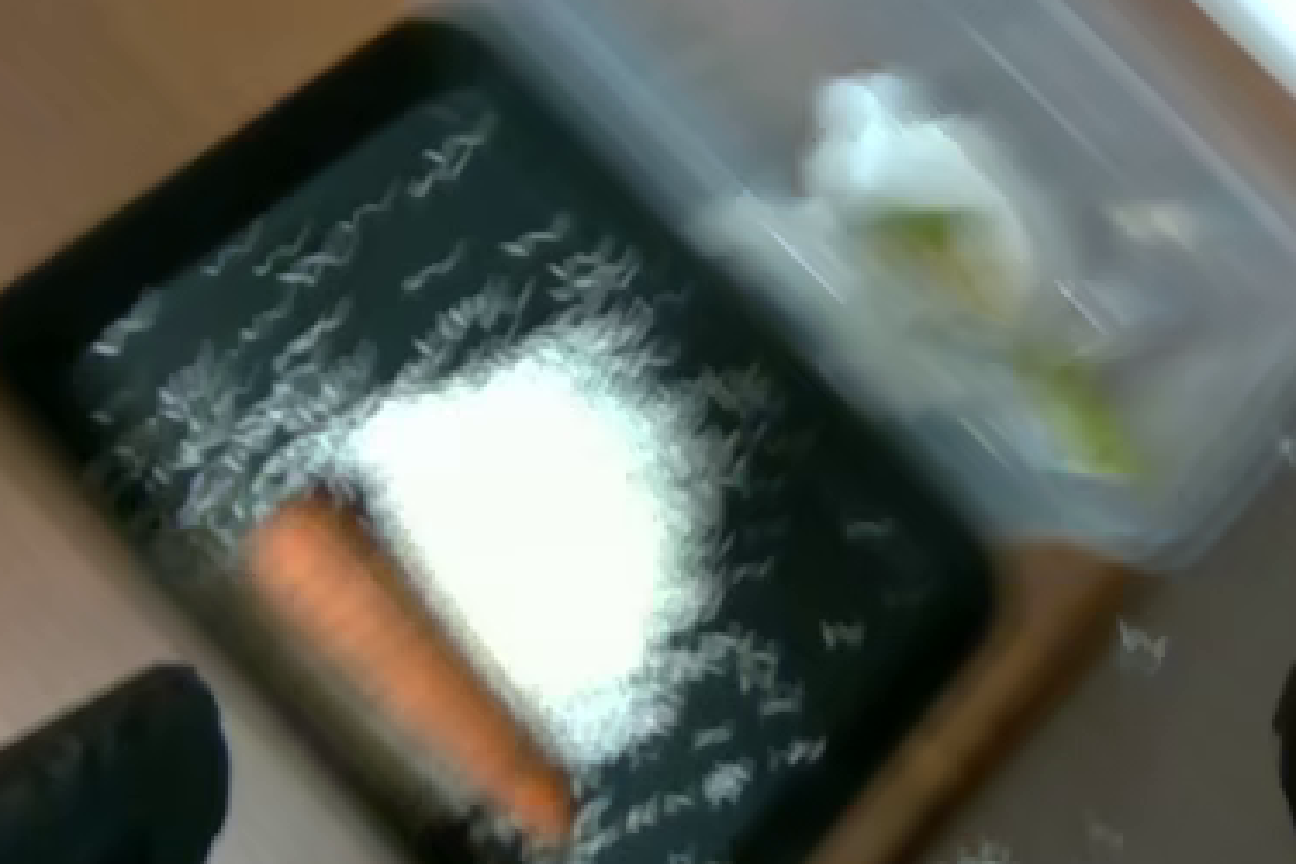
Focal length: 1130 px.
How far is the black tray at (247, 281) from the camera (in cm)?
34.8
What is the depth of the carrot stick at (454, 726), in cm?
33.3
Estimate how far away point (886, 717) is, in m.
0.37
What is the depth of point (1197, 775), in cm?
39.0
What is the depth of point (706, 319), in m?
0.39
